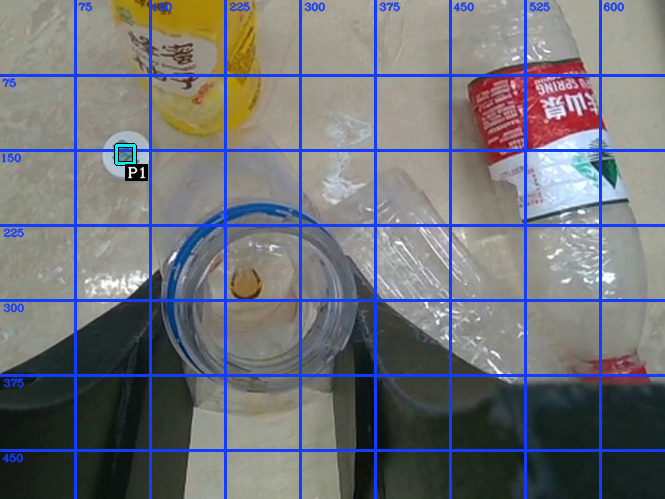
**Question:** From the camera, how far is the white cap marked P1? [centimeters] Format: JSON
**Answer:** {"value_cm": 33.1}

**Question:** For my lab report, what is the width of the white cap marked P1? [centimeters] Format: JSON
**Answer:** {"value_cm": 2.9}

